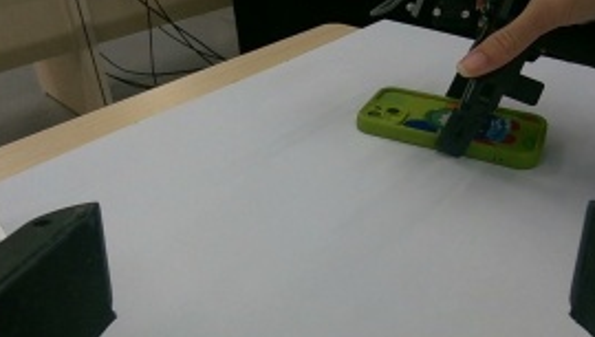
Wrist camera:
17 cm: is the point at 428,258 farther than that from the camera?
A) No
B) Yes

B)

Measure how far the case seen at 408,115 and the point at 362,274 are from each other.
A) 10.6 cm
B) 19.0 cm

B)

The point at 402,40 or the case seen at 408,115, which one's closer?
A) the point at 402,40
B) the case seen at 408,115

B)

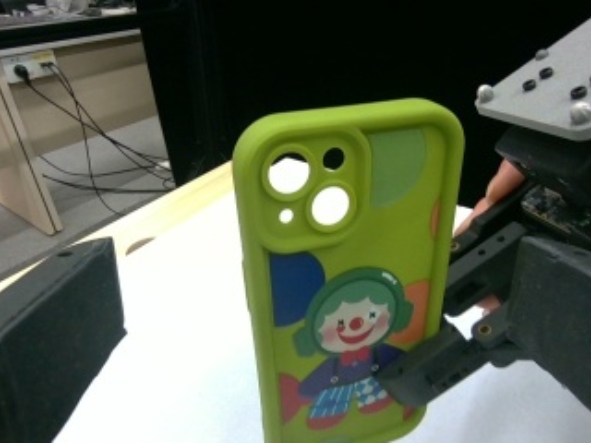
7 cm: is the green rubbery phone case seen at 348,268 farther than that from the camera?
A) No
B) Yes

B)

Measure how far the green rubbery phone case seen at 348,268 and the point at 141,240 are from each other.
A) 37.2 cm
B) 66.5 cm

A)

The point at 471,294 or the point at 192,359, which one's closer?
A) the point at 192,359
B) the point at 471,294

B)

